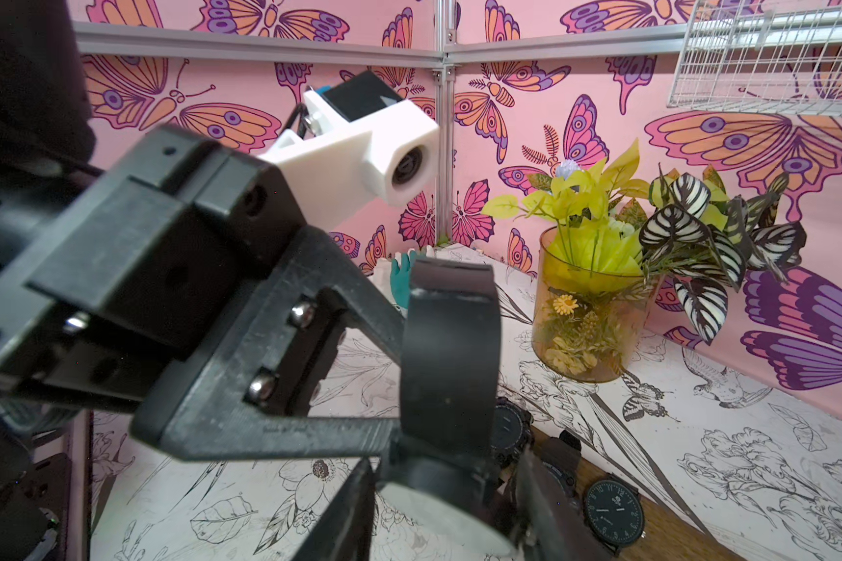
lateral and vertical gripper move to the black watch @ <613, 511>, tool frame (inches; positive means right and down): +4.7, +6.1
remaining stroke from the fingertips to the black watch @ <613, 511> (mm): 86
